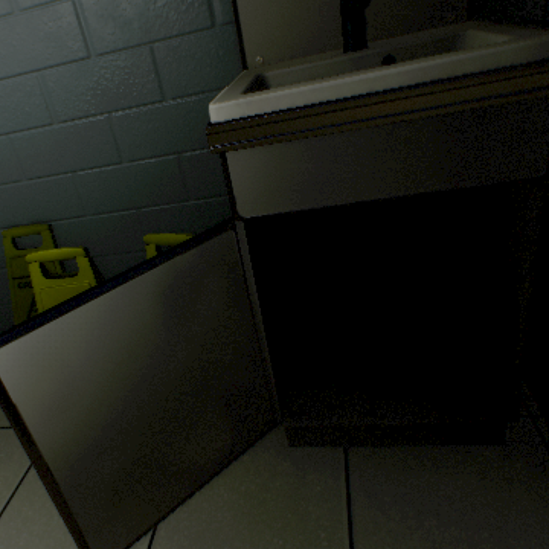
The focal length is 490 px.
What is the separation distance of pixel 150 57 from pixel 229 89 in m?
0.53

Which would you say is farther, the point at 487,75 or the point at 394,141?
the point at 394,141

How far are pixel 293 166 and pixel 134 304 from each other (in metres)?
0.42

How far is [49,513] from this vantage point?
1314 mm

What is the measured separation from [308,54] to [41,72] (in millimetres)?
843

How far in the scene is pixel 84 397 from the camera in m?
0.91

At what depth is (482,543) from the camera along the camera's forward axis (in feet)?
3.72

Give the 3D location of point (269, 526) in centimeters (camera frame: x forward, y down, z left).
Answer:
(121, 64, 2)

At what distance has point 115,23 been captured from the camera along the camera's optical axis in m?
1.43

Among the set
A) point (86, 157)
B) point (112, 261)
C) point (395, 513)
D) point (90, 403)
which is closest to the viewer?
point (90, 403)

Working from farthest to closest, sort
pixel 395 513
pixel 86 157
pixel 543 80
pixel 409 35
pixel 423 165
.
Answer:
pixel 86 157, pixel 409 35, pixel 395 513, pixel 423 165, pixel 543 80

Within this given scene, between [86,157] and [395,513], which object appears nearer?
[395,513]

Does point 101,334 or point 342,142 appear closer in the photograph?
point 101,334

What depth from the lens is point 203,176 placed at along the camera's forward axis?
1.64 metres

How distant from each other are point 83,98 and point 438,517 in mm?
1566

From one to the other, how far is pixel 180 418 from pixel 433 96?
2.72 ft

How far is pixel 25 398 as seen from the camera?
2.70 ft

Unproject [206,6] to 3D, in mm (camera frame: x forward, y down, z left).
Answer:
(1404, -761, 204)

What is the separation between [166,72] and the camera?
4.89ft

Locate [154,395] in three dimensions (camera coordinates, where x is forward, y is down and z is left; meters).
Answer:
(1.04, 0.27, 0.27)

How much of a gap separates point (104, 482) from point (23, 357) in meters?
0.36

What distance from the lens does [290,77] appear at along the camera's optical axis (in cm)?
125

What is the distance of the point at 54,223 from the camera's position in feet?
5.76
